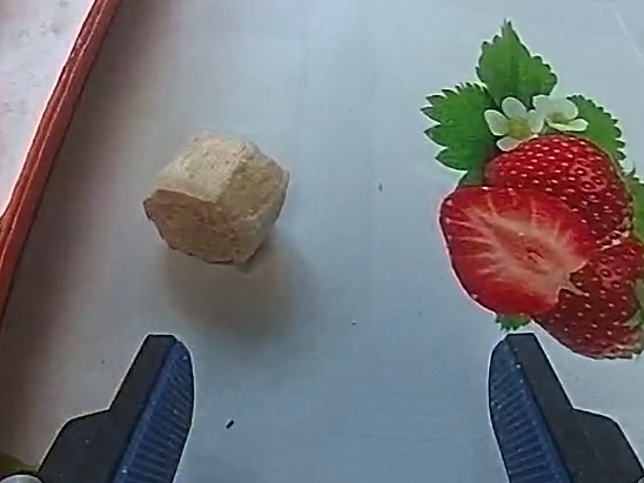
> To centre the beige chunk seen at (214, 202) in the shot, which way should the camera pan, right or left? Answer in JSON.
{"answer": "left"}
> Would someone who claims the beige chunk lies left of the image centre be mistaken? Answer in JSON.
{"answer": "no"}
